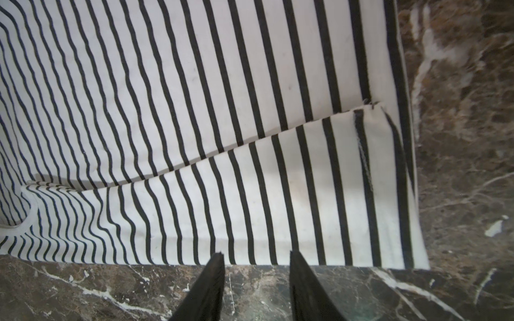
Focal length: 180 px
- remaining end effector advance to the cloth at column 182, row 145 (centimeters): 8.6
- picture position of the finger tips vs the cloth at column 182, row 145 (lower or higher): lower
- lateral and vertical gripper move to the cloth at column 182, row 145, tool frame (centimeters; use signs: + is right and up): (-6.7, 2.6)
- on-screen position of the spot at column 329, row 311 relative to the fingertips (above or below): below
